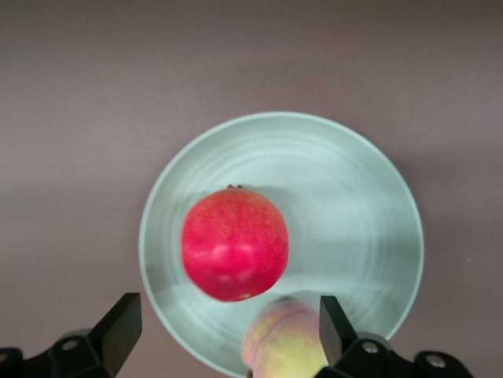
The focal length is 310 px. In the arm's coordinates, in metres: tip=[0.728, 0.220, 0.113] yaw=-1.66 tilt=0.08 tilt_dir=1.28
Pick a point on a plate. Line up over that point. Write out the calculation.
Plate: at (346, 213)
Where the gripper would land: (241, 274)
Error right in the image ≈ 0.083 m
Error up in the image ≈ 0.029 m
Image right, in the arm's axes = (cos(yaw), sin(yaw)) = (cos(-1.66), sin(-1.66)) = (-0.089, -0.996)
Image up, in the arm's axes = (-sin(yaw), cos(yaw)) = (0.996, -0.089)
Move = error right × image right + error up × image up = 0.083 × (-0.089, -0.996) + 0.029 × (0.996, -0.089) = (0.021, -0.085) m
Target = tip + move = (0.728, 0.220) + (0.021, -0.085) = (0.749, 0.135) m
Distance to move = √(0.021² + (-0.085)²) = 0.088 m
Lined up to begin with (within 0.02 m)? 0.088 ≥ 0.02, so no
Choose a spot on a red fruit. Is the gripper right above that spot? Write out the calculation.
Red fruit: at (234, 242)
Where the gripper would land: (241, 274)
Error right in the image ≈ -0.005 m
Error up in the image ≈ 0.022 m
Image right, in the arm's axes = (cos(yaw), sin(yaw)) = (cos(-1.66), sin(-1.66)) = (-0.089, -0.996)
Image up, in the arm's axes = (-sin(yaw), cos(yaw)) = (0.996, -0.089)
Move = error right × image right + error up × image up = -0.005 × (-0.089, -0.996) + 0.022 × (0.996, -0.089) = (0.022, 0.003) m
Target = tip + move = (0.728, 0.220) + (0.022, 0.003) = (0.750, 0.223) m
Distance to move = √(0.022² + 0.003²) = 0.022 m
Lined up (within 0.02 m)? 0.022 ≥ 0.02, so no
